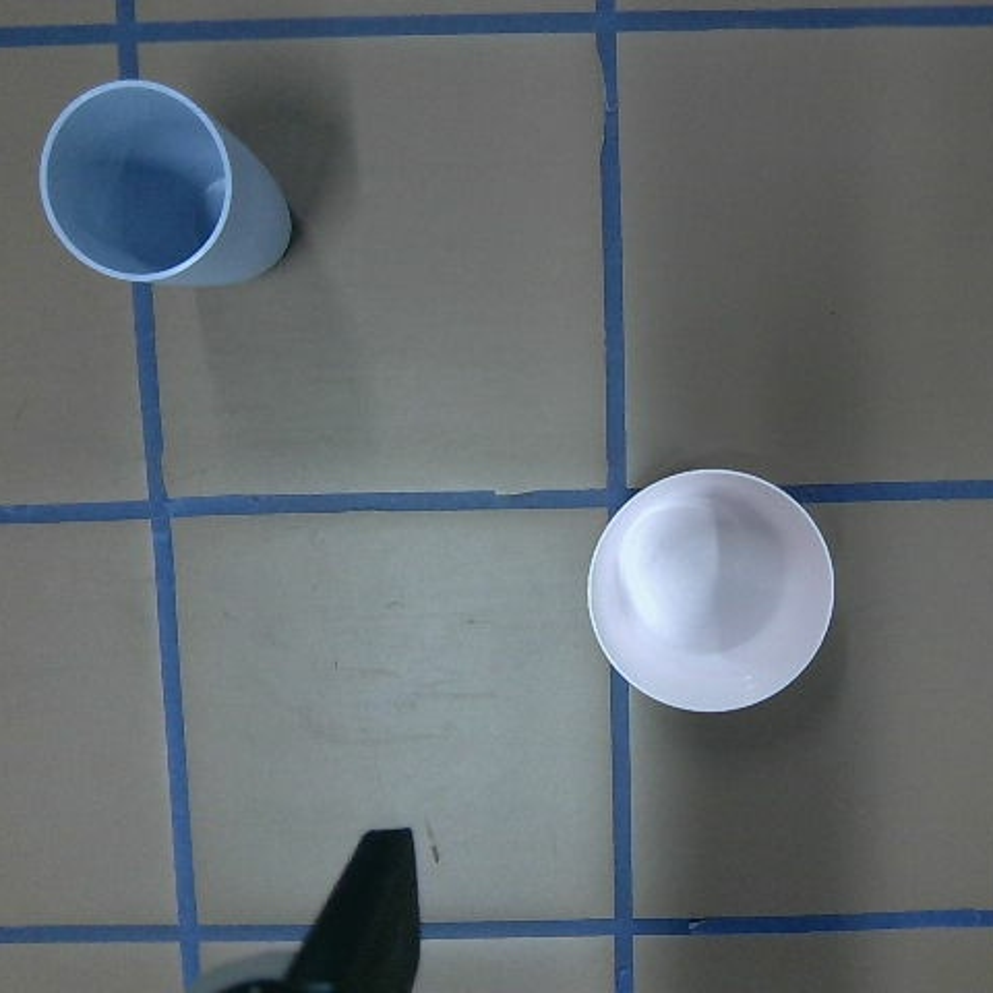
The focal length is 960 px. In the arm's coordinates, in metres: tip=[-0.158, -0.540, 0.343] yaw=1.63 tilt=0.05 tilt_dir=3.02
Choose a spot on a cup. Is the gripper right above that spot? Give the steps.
Cup: at (156, 197)
Spot straight below the gripper: (651, 568)
Error right in the picture: about -0.236 m
Error up in the picture: about 0.188 m
Picture right, in the arm's axes = (cos(yaw), sin(yaw)) = (cos(1.63), sin(1.63)) = (-0.059, 0.998)
Picture up, in the arm's axes = (-sin(yaw), cos(yaw)) = (-0.998, -0.059)
Move = error right * picture right + error up * picture up = -0.236 * (-0.059, 0.998) + 0.188 * (-0.998, -0.059) = (-0.174, -0.247) m
New position = tip + move = (-0.158, -0.540) + (-0.174, -0.247) = (-0.332, -0.787) m
Length of the move = sqrt((-0.174)^2 + (-0.247)^2) = 0.302 m
Lined up (within 0.02 m)? 0.302 >= 0.02, so no
